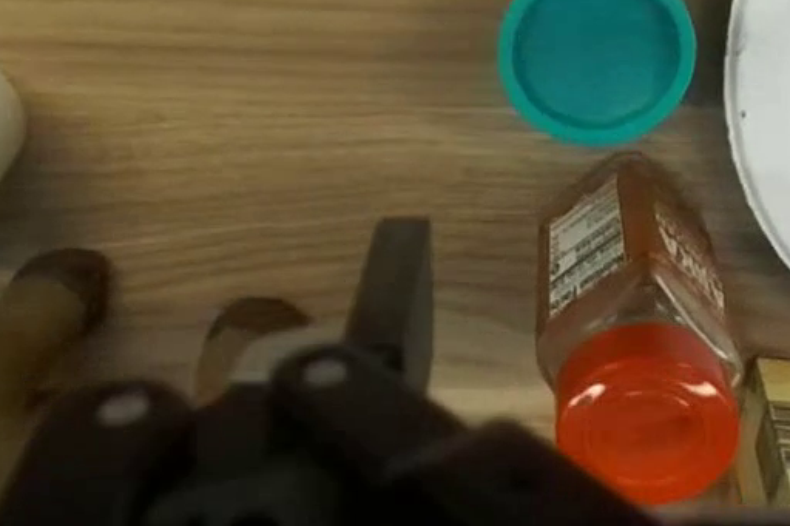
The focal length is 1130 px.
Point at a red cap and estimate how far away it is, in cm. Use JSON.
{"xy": [645, 387], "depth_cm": 26.0}
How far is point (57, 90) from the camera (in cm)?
35.4
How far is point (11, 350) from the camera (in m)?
0.33
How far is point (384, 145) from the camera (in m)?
0.36
